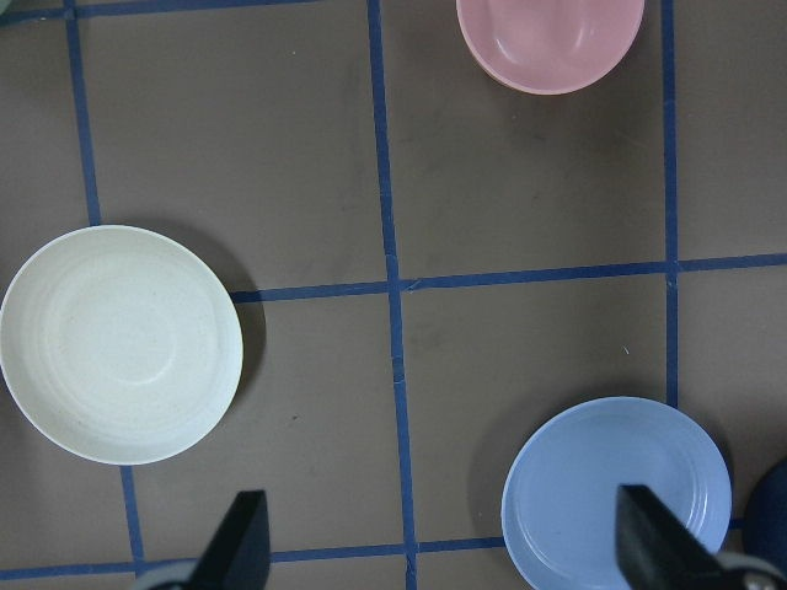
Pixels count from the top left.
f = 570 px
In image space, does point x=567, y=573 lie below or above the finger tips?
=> below
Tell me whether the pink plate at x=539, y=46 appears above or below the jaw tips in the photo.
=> above
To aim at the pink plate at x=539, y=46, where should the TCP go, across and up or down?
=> right: 10.2 centimeters; up: 23.1 centimeters
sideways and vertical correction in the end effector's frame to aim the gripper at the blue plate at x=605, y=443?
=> right: 17.2 centimeters; down: 10.5 centimeters
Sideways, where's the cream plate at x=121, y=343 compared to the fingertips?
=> left: 24.9 centimeters
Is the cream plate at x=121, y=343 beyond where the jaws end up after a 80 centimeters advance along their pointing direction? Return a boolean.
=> false
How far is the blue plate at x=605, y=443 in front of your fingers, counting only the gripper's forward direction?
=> 33.5 centimeters
